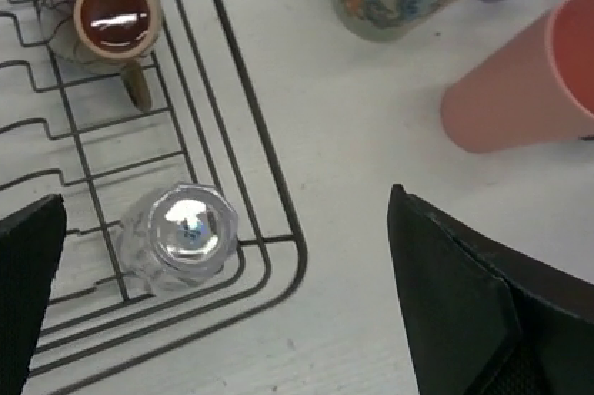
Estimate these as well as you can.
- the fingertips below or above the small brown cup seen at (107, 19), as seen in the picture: below
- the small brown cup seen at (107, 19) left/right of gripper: left
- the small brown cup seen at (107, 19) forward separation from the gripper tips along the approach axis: 15.1 cm
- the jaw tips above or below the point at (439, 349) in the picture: above
